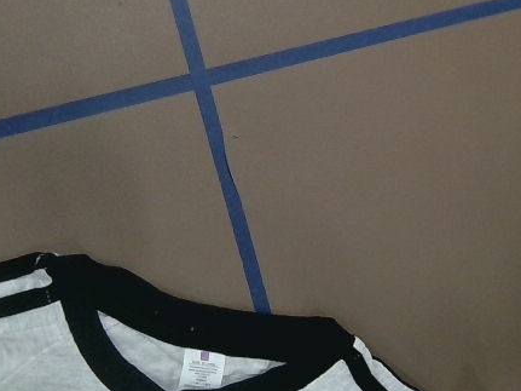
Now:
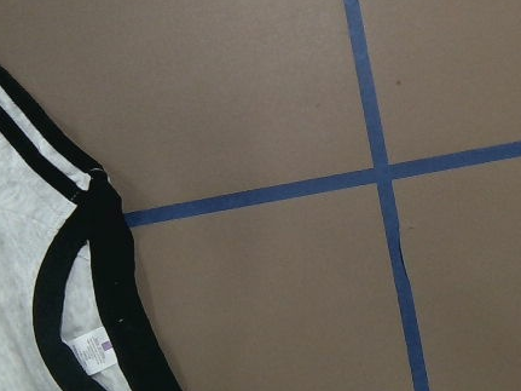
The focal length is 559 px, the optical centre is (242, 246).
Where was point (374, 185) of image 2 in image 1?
[192, 93]
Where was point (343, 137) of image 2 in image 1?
[153, 40]
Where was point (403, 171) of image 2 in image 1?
[220, 75]
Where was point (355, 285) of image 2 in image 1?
[183, 203]
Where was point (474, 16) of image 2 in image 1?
out of view
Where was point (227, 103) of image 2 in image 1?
[12, 4]
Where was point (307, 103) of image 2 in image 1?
[108, 2]
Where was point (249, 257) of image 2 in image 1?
[60, 183]
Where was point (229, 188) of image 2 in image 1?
[26, 105]
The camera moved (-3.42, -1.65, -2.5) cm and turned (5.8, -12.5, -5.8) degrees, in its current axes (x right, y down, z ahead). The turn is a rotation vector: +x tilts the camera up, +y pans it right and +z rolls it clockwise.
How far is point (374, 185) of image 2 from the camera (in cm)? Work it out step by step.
In image 1: (192, 93)
Lens distortion: small
Without the rotation = (192, 93) rotated by (-5.8, 12.5, 5.8) degrees = (327, 154)
Shift in x = 327 - 374 = -47 px
Pixels from centre = 327 - 242 = 85 px
Depth = (focal length × move right - pixels from centre × move ahead) / shift = (559 × (-3.42) - 85 × (-2.5)) / (-47) = (-1911.78 - (-212.5)) / (-47) = -1699.28 / (-47) = 36.2 cm
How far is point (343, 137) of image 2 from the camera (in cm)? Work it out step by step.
In image 1: (153, 40)
Lens distortion: small
Without the rotation = (153, 40) rotated by (-5.8, 12.5, 5.8) degrees = (294, 102)
Shift in x = 294 - 343 = -49 px
Pixels from centre = 294 - 242 = 52 px
Depth = (focal length × move right - pixels from centre × move ahead) / shift = (559 × (-3.42) - 52 × (-2.5)) / (-49) = (-1911.78 - (-130)) / (-49) = -1781.78 / (-49) = 36.4 cm
